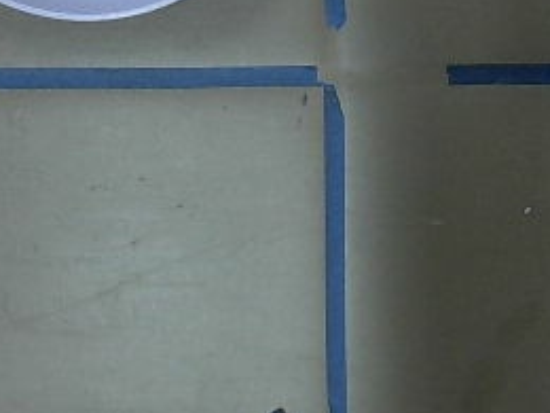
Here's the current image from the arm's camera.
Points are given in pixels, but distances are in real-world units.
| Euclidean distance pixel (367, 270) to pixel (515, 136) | 4.0 in |
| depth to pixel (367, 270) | 19.6 in |
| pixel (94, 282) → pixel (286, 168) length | 4.5 in |
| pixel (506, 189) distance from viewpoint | 19.0 in |
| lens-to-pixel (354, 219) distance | 19.4 in |
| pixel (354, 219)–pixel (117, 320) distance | 5.2 in |
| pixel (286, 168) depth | 19.3 in |
